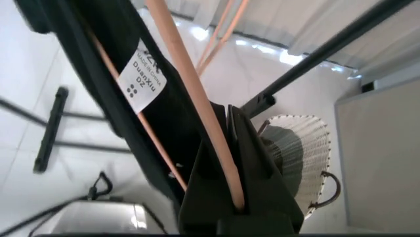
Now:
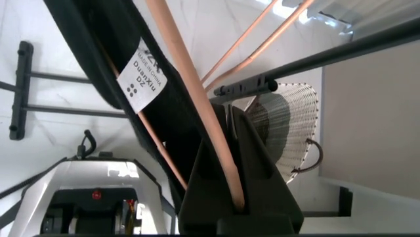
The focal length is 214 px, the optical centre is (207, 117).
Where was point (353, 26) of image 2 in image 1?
[359, 70]
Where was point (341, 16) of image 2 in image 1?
[346, 62]
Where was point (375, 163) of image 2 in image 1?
[411, 208]
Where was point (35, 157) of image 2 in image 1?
[52, 191]
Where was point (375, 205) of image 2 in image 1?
out of view
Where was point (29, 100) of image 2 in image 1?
[56, 136]
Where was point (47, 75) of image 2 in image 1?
[76, 115]
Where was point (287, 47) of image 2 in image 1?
[296, 91]
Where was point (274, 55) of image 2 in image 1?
[284, 98]
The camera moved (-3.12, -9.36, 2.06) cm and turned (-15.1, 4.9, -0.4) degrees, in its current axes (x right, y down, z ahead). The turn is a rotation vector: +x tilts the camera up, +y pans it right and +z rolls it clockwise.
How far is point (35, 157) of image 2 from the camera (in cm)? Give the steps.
In image 1: (52, 191)
Lens distortion: small
Corrected for the turn = (52, 191) rotated by (15.1, -4.9, 0.4) degrees = (32, 134)
Parallax in y = 134 - 157 = -23 px
Pixels from centre = 134 - 117 = 17 px
Depth = (focal length × move down - pixels from centre × move ahead) / parallax = (214 × (-9.36) - 17 × 2.06) / (-23) = (-2003.04 - 35.02) / (-23) = -2038.06 / (-23) = 88.6 cm
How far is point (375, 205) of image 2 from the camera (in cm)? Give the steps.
In image 1: out of view, so can't triangulate
Depth ≈ 123.6 cm
